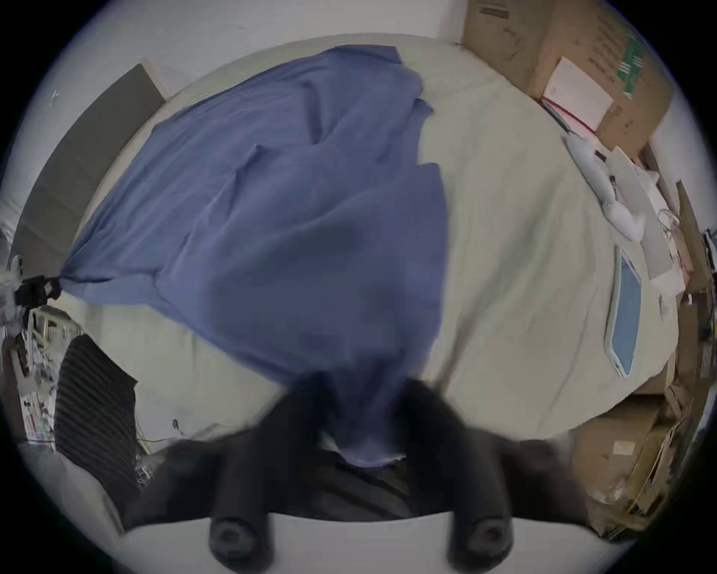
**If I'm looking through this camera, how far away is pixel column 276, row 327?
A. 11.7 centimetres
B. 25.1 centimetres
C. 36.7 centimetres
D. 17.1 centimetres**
A.

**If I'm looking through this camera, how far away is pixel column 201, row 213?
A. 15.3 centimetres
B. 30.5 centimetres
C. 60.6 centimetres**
A.

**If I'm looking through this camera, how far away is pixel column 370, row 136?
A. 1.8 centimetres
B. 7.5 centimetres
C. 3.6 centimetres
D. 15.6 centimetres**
D.

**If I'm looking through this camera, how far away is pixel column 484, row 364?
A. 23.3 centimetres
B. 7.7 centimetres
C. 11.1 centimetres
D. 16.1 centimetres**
C.

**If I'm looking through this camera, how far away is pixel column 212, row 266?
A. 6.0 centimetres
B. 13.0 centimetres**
B.

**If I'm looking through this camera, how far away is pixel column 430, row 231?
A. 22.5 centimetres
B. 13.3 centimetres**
B.

